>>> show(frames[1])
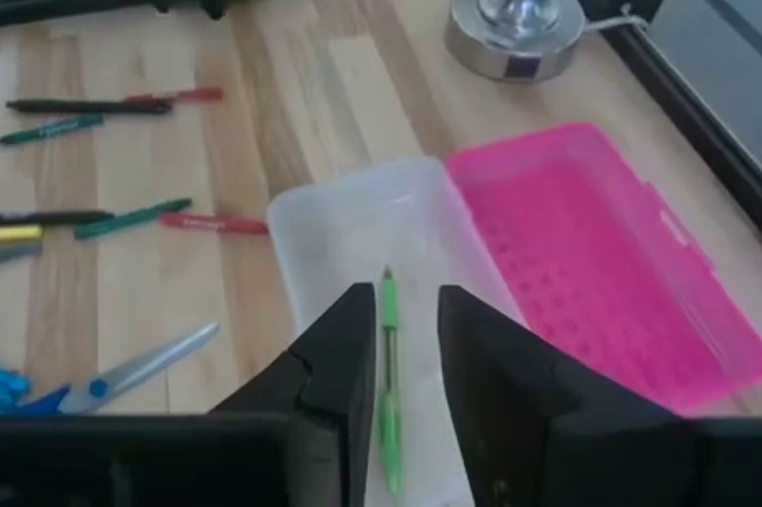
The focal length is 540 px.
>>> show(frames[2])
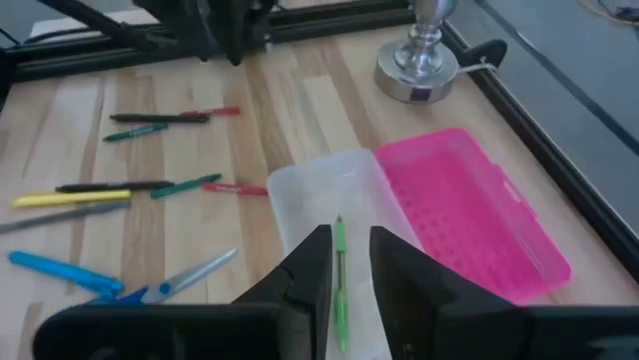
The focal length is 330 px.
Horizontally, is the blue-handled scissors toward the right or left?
left
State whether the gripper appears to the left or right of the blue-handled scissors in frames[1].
right
